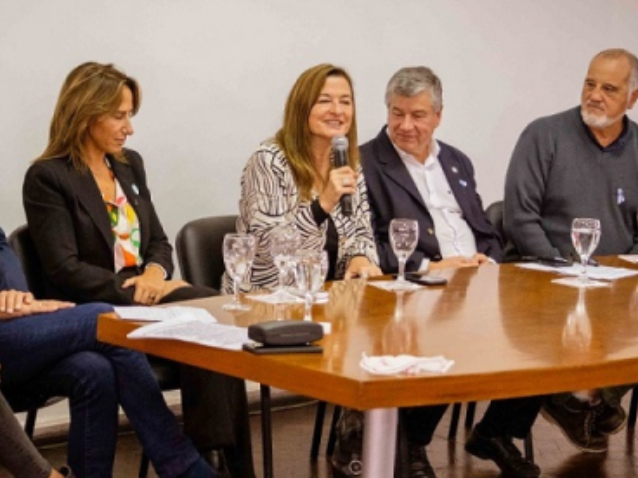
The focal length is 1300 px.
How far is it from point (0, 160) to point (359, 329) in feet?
6.89

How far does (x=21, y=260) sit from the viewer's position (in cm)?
400

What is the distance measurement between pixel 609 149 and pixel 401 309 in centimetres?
194

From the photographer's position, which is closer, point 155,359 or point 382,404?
point 382,404

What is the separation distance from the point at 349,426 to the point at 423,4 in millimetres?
2531

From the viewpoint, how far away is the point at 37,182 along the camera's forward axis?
3940 millimetres

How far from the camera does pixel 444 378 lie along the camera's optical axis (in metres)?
2.57

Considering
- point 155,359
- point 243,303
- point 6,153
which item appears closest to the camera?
point 243,303

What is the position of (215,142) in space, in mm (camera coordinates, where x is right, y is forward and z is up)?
(-420, 5286, 391)

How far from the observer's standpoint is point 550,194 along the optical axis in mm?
4938

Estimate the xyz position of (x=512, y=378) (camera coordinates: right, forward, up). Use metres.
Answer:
(0.39, 2.64, -0.28)

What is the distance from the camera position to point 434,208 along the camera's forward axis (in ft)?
15.7

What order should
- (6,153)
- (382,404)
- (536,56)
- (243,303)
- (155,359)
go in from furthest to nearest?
(536,56) → (6,153) → (155,359) → (243,303) → (382,404)

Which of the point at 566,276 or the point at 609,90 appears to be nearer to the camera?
the point at 566,276

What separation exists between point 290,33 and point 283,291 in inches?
90.4

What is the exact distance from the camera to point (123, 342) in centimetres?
298

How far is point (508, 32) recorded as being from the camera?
6408 millimetres

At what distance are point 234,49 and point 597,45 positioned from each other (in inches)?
92.4

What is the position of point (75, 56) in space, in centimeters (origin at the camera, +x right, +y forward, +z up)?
(-90, 479, 68)

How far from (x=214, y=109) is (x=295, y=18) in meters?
0.57

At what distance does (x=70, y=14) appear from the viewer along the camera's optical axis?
475 cm

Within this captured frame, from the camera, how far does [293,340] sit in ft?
9.03

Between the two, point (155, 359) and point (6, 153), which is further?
point (6, 153)
